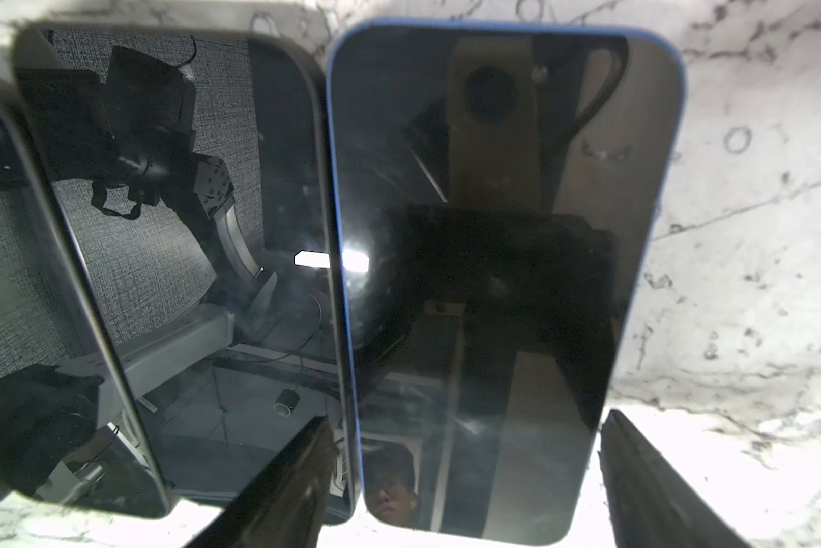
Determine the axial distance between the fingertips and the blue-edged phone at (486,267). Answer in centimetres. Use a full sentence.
Along the tool axis, the blue-edged phone at (486,267) sits beyond the tool tip by 0.9cm.
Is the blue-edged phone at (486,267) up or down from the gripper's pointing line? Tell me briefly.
Move up.
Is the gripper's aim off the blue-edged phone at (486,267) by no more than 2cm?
No
